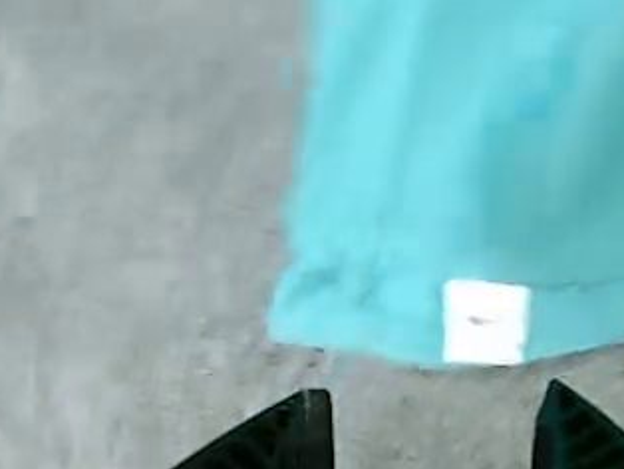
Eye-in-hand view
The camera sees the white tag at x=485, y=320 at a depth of 19.0 cm.
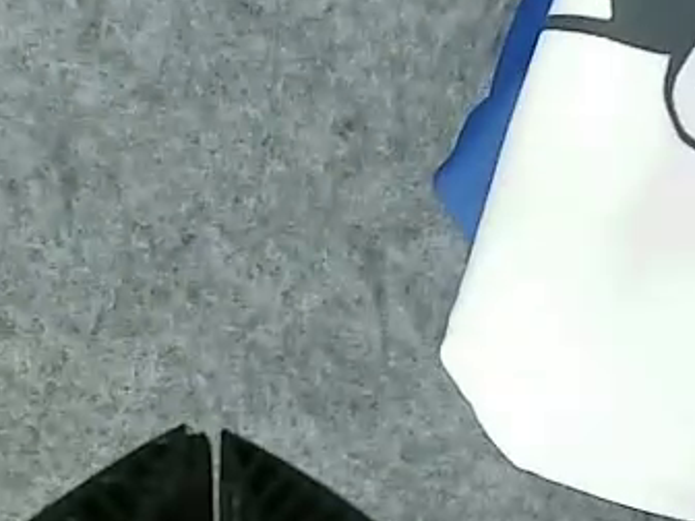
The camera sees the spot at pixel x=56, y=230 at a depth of 22.9 cm.
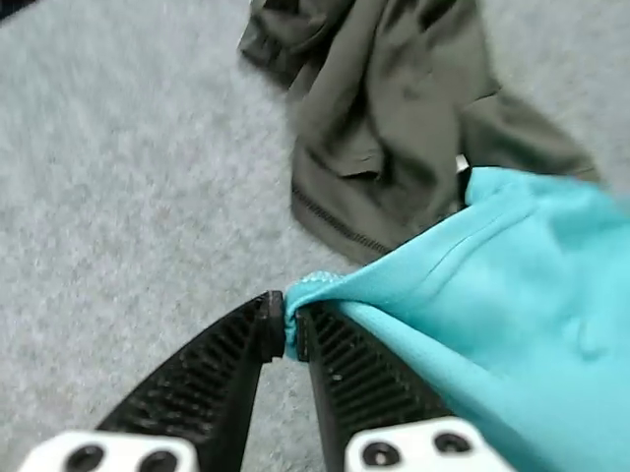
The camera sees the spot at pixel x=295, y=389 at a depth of 26.5 cm.
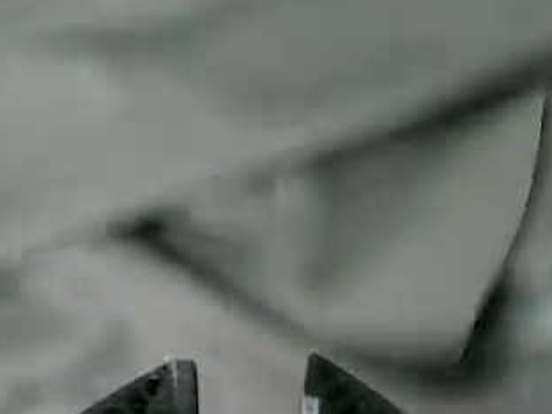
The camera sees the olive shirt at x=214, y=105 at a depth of 22.8 cm.
